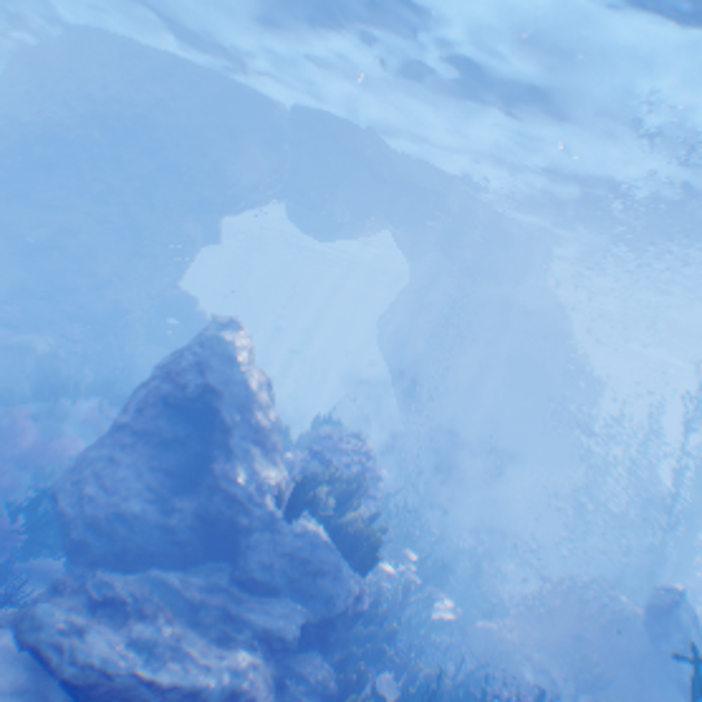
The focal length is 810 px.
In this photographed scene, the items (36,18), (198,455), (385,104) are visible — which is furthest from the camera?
(36,18)

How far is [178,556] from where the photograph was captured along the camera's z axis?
10.9 m

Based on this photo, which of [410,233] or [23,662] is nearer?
[23,662]

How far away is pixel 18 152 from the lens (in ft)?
84.3

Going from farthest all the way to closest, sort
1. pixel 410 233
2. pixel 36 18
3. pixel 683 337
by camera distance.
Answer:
pixel 683 337, pixel 410 233, pixel 36 18

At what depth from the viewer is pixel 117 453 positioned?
38.0ft

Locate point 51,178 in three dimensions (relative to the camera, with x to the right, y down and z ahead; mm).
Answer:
(-9805, -5861, 26469)

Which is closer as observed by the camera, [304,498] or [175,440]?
[304,498]

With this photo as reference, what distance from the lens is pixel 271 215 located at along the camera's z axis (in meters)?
56.5

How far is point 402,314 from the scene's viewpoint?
36.6 meters

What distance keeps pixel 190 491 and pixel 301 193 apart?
20.4 metres

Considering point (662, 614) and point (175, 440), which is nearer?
point (175, 440)

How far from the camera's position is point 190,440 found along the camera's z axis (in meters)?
11.6

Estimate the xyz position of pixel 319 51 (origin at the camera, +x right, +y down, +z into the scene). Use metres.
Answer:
(-0.89, -8.62, 22.07)

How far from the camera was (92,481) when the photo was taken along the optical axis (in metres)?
11.1

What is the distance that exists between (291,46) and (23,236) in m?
10.8

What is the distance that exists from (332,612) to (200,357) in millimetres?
3882

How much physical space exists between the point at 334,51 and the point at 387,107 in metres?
3.71

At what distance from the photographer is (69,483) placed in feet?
37.6

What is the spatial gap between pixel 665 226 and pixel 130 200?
18820mm

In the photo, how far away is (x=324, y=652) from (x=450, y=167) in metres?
21.9

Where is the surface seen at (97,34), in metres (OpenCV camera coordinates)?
(-8.58, -10.85, 26.42)

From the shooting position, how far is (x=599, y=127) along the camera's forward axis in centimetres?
2092
